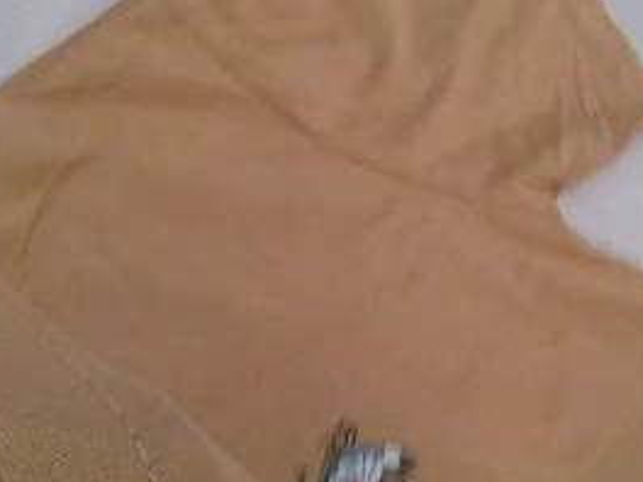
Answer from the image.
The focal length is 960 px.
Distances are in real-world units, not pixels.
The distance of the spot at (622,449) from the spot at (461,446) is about 6.9 centimeters.
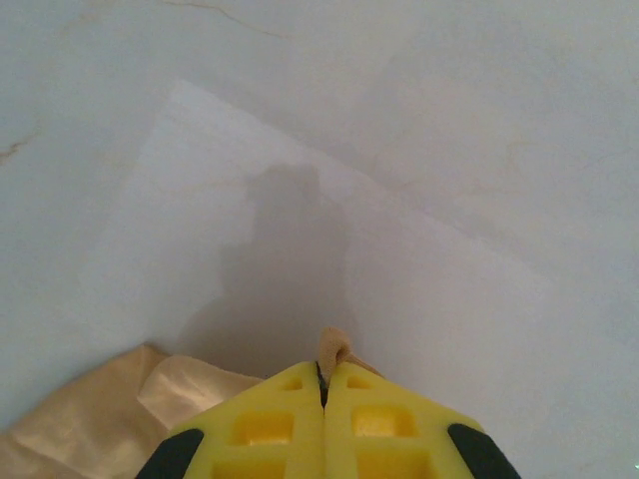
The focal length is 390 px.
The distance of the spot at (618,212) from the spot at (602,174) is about 1.9 centimeters.
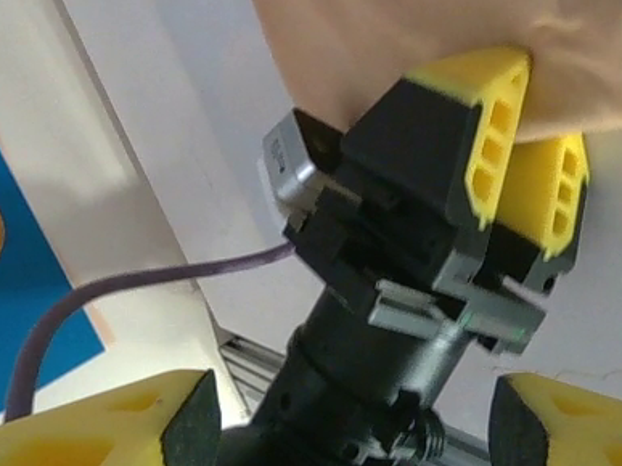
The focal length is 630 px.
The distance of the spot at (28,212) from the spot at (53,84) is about 16.0 centimeters.
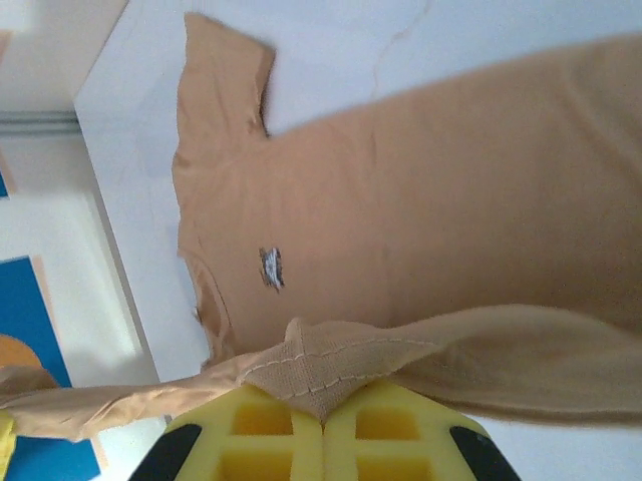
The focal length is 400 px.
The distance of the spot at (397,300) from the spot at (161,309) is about 48.6 centimeters.
